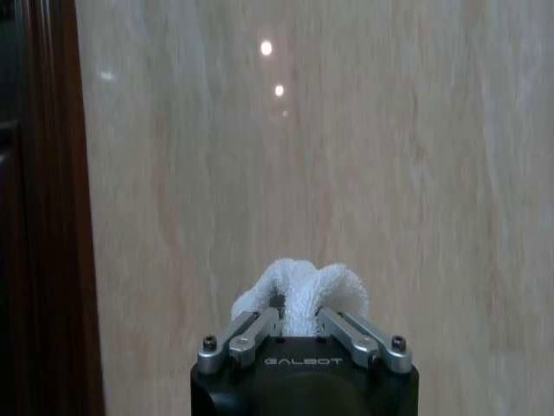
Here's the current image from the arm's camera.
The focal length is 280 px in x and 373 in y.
the spot at pixel column 441, row 351 depth (from camera): 12.6 inches.
3D distance between the spot at pixel column 441, row 351 and the spot at pixel column 205, row 39: 15.5 inches.
the spot at pixel column 205, row 39 camera distance: 13.5 inches.
depth reading for the spot at pixel column 419, row 144: 12.8 inches.
estimated depth of the spot at pixel column 101, row 233: 13.7 inches.
the spot at pixel column 92, row 335 range from camera: 13.5 inches.
the spot at pixel column 327, row 211 distance from viewpoint: 13.0 inches.
